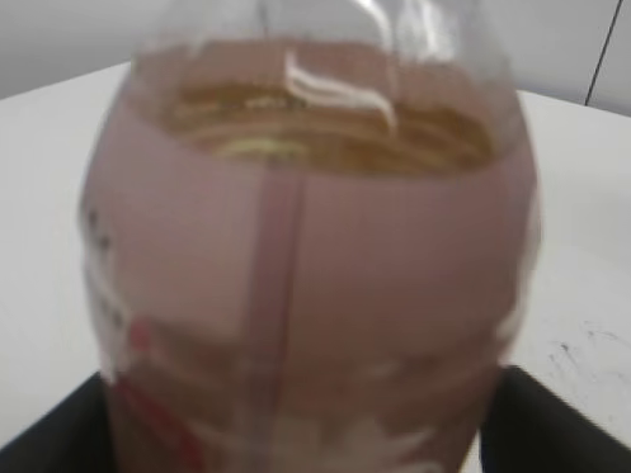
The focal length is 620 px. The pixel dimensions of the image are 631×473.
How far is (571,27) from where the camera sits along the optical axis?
522 millimetres

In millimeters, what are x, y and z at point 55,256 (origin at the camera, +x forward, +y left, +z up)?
(308, 130, -10)

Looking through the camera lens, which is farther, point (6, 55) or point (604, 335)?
point (6, 55)

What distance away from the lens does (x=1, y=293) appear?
28.3 cm

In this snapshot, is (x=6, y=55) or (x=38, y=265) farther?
(x=6, y=55)

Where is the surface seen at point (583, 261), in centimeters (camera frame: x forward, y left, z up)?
(33.3, -14.0, -1.3)

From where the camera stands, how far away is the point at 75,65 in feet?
1.679

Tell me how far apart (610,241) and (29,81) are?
1.419 feet

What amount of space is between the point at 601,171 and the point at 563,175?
1.26 inches

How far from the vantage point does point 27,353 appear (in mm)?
256

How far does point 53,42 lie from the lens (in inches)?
19.28

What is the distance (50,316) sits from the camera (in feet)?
0.900

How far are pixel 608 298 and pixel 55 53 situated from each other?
434 mm

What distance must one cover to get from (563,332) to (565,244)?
7.7 centimetres

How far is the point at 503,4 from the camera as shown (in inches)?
21.03

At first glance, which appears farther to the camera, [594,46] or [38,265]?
[594,46]

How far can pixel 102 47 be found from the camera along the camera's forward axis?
0.520m
